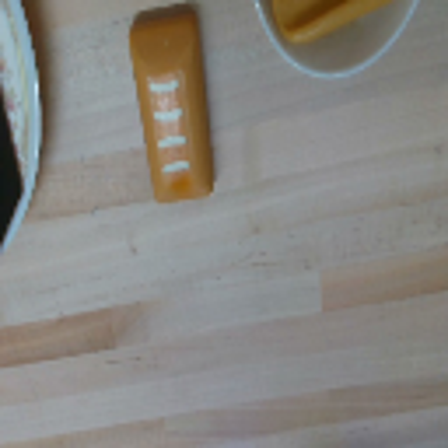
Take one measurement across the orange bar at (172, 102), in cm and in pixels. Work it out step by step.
True size: about 4.1 cm
Edges: (141, 107), (203, 99)
Apparent size = sqrt((203 - 141)^2 + (107 - 99)^2) = 63 px
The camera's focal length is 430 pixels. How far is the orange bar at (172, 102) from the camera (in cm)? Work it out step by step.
Distance = focal length * true size / apparent size = 430 * 4.1 / 63 = 28.0 cm
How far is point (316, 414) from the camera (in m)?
0.405
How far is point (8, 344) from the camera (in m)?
0.375
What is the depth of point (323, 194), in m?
0.334
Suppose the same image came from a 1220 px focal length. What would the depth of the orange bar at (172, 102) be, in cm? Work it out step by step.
Distance = focal length * true size / apparent size = 1220 * 4.1 / 63 = 79.4 cm
